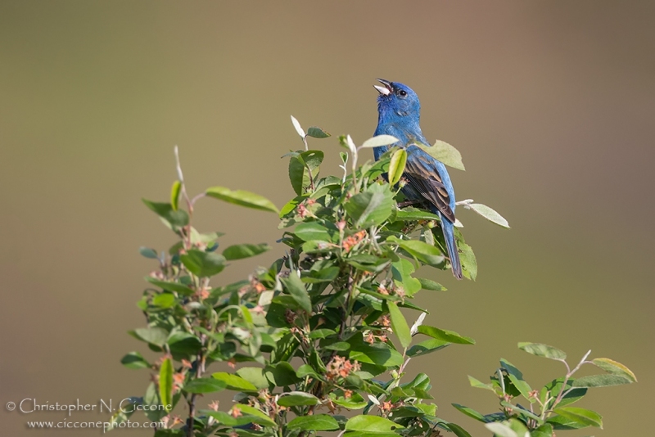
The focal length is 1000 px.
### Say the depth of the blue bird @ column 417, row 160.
That's 60.2 centimeters.

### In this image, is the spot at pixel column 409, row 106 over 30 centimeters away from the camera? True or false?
true

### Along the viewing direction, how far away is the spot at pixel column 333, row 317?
36.7 centimeters from the camera.

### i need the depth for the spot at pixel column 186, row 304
Looks like 33.1 centimeters.

